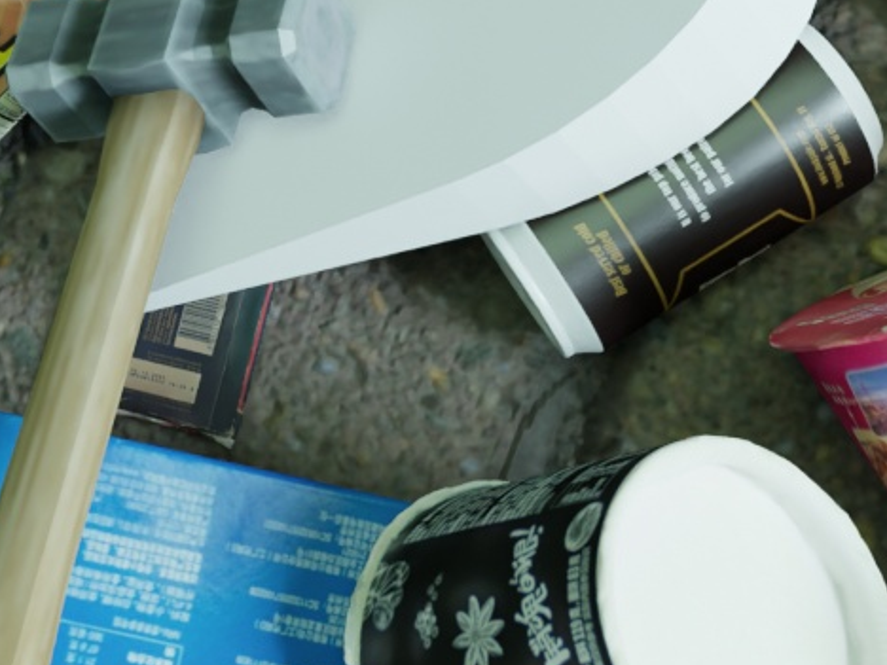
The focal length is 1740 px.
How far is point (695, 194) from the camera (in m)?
0.569
